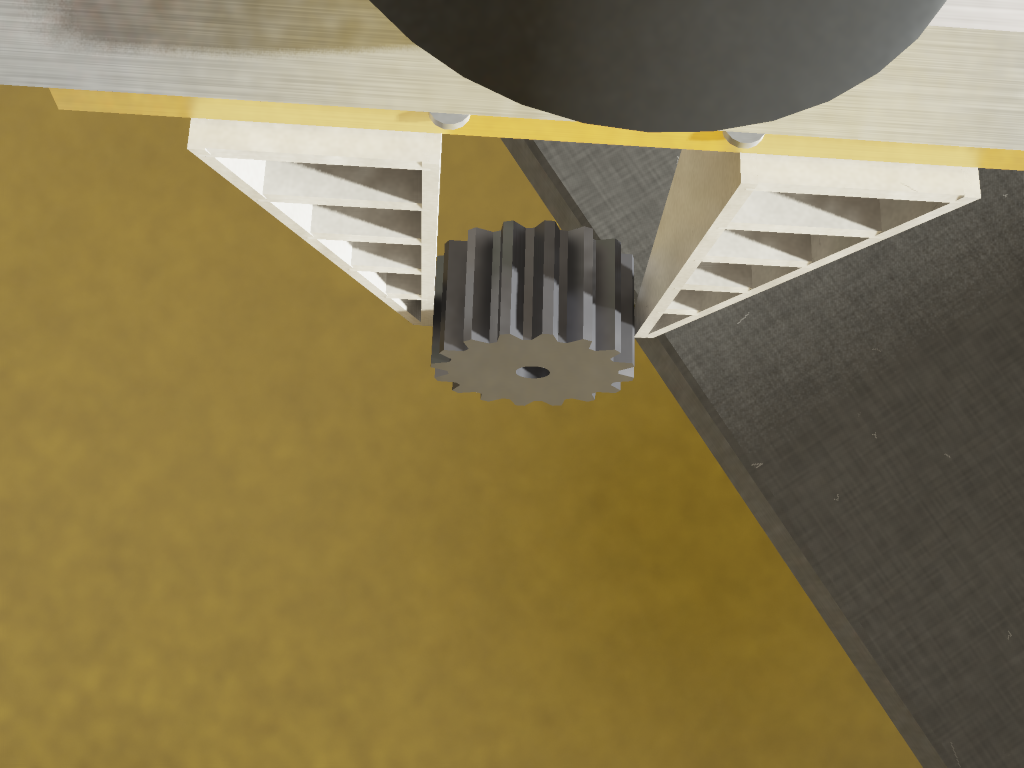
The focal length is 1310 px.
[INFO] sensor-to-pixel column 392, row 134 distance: 15.4 centimetres
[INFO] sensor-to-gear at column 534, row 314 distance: 21.6 centimetres
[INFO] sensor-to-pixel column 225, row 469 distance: 131.4 centimetres
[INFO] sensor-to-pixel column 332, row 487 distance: 131.2 centimetres
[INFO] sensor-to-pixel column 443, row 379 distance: 23.4 centimetres
